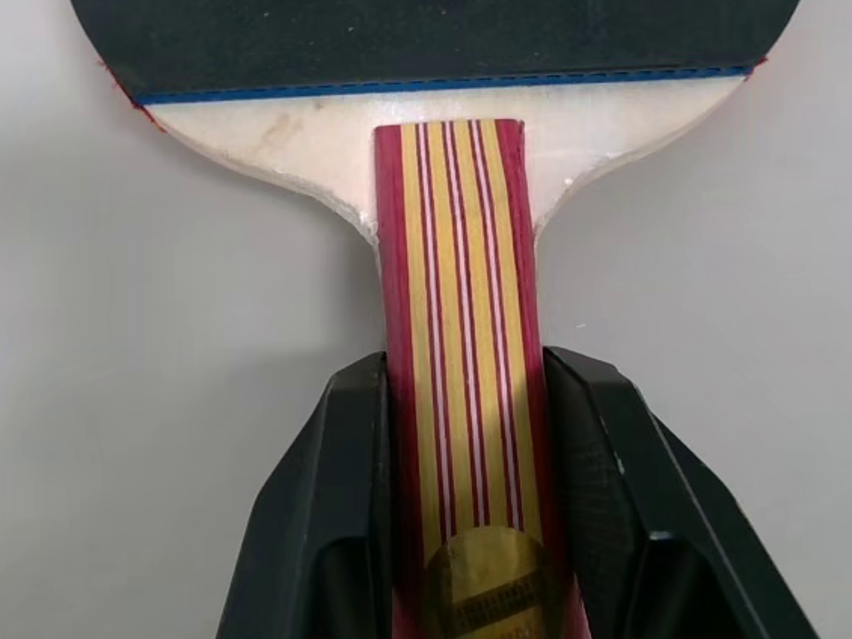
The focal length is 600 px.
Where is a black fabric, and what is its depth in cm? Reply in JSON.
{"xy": [180, 24], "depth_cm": 10.4}
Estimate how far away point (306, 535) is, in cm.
5.9
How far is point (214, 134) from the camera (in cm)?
10.2
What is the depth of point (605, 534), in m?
0.067
